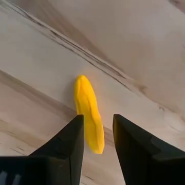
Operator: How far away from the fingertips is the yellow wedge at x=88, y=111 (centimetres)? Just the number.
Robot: 1.2
